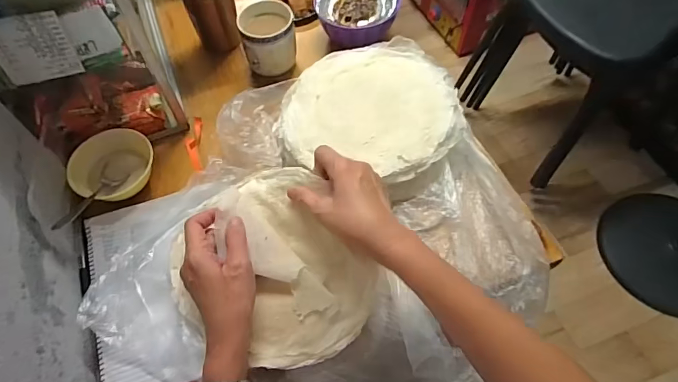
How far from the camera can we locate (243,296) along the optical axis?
1.344 ft

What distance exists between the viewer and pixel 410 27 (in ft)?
5.950

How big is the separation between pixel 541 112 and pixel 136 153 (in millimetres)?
1309

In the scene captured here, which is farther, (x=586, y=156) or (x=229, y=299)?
(x=586, y=156)

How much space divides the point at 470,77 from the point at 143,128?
45.02 inches

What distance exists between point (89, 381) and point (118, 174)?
28.5 centimetres

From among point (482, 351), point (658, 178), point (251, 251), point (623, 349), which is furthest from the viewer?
point (658, 178)

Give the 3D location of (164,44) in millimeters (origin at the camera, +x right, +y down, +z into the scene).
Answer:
(-318, -267, 753)

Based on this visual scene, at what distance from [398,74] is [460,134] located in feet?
0.422

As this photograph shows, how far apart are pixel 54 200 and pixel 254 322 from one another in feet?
0.981

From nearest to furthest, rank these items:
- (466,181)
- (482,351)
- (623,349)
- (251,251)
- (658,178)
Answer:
(482,351) < (251,251) < (466,181) < (623,349) < (658,178)

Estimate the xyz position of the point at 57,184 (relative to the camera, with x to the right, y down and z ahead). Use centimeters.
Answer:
(-36.2, -0.9, 51.7)

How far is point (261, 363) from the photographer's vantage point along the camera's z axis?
17.30 inches

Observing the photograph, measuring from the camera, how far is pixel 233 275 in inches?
16.22

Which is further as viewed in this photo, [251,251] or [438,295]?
[251,251]

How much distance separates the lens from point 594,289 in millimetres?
1249

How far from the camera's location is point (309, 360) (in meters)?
0.443

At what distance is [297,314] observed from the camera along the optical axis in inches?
17.77

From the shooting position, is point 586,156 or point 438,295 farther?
point 586,156

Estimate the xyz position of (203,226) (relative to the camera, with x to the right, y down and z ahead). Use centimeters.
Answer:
(-15.3, 4.0, 46.3)

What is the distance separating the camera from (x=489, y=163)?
55.1 centimetres

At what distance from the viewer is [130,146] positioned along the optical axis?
23.40 inches

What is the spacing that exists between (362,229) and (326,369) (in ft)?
0.602
